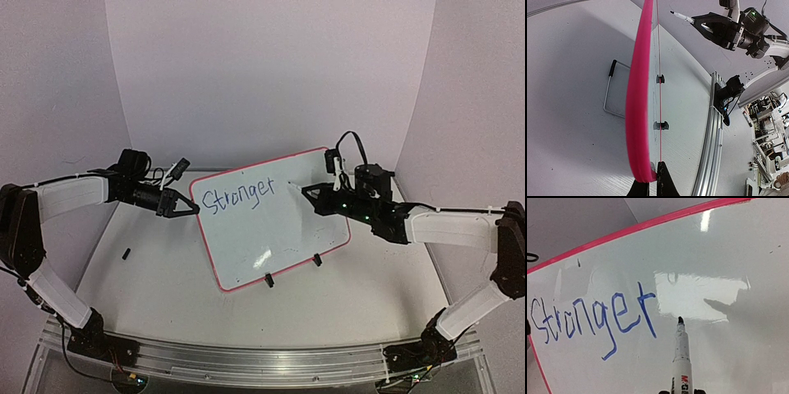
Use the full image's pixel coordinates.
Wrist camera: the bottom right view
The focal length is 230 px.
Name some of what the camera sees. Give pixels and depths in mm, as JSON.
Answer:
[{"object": "written word", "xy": [592, 316], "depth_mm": 214}]

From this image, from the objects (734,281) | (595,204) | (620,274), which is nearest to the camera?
(734,281)

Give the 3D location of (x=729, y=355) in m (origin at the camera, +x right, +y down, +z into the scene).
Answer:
(0.052, 0.044, 0.158)

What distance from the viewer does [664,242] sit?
164 mm

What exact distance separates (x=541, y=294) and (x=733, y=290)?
0.21 m

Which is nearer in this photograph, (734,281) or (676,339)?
(676,339)

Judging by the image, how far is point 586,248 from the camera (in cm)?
20.2

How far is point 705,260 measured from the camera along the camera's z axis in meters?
0.15

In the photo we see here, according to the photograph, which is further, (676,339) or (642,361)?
(642,361)

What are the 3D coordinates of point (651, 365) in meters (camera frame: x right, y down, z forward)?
(-0.006, 0.061, 0.192)

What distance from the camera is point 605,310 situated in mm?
205

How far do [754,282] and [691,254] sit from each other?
0.155ft

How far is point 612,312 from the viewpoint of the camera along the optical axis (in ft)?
0.66

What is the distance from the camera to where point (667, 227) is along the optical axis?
0.16 metres

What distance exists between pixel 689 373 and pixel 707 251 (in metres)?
0.08

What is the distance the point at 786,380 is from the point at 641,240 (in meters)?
0.15

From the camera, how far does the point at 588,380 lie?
0.24 metres

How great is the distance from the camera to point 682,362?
0.11 meters
